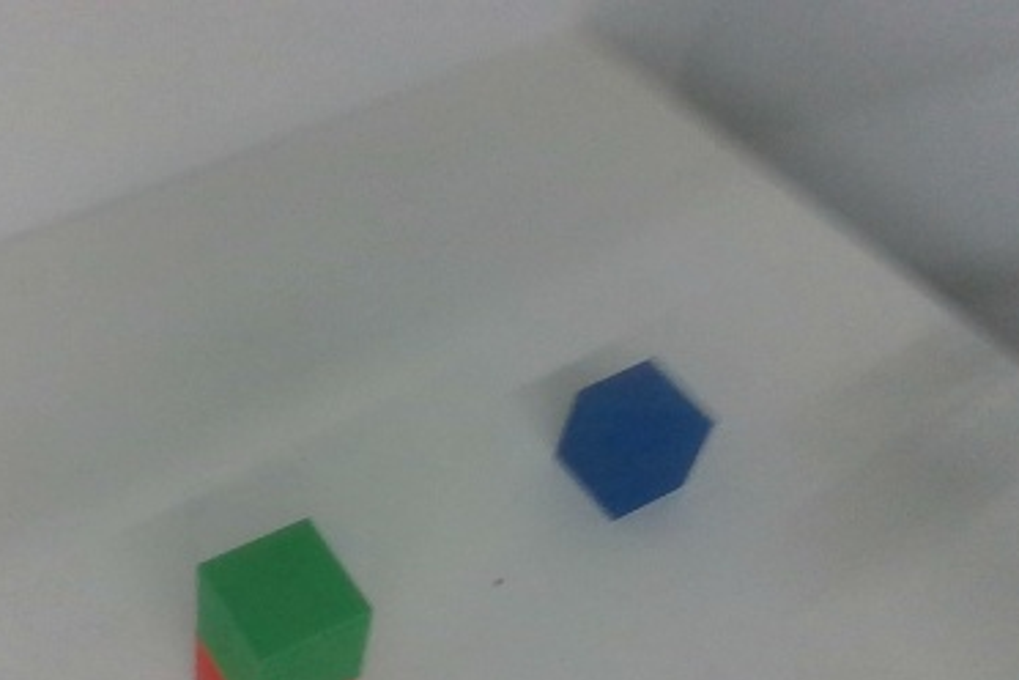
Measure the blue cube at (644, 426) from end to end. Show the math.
Actual size: about 6.6 cm
Opposite edges: (582, 482), (682, 392)
Size in the image = sqrt((682 - 582)^2 + (482 - 392)^2) = 135 px
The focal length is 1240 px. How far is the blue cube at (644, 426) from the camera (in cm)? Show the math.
Distance = focal length * actual size / size in the image = 1240 * 6.6 / 135 = 60.6 cm
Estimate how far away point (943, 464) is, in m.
0.658
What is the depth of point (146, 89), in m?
0.705
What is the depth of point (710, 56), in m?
1.025
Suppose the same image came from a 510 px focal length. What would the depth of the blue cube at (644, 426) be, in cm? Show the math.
Distance = focal length * actual size / size in the image = 510 * 6.6 / 135 = 24.9 cm
